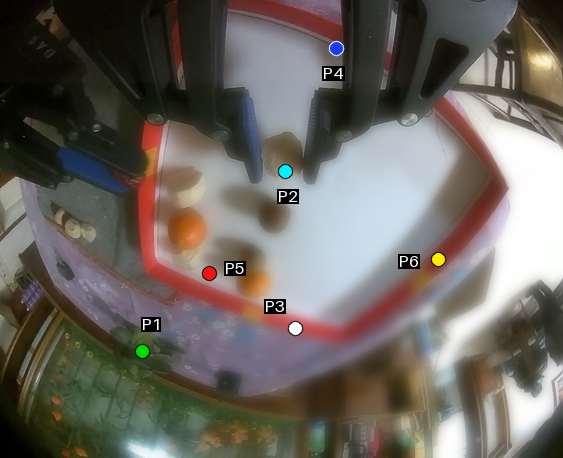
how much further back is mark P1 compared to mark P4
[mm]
Depth difference is 242 millimetres.
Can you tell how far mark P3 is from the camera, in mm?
Maybe 238 millimetres.
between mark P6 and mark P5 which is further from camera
My answer is mark P5.
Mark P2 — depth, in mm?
That's 115 millimetres.
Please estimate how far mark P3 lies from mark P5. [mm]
roughly 119 millimetres
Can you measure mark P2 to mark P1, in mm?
About 484 millimetres.
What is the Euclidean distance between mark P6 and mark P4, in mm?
It comes to 189 millimetres.
